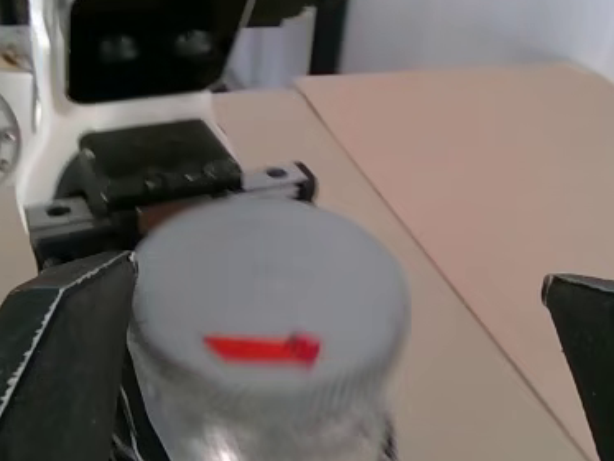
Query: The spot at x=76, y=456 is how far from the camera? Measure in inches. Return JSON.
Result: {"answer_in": 2.9}
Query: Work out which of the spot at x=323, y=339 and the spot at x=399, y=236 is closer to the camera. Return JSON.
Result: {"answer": "spot at x=323, y=339"}
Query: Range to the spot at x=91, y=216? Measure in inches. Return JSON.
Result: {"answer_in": 6.2}
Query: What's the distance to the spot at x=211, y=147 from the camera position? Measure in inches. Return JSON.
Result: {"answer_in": 6.8}
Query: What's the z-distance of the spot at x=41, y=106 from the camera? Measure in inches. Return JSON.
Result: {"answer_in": 6.9}
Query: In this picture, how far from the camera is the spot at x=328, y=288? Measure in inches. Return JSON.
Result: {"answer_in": 4.5}
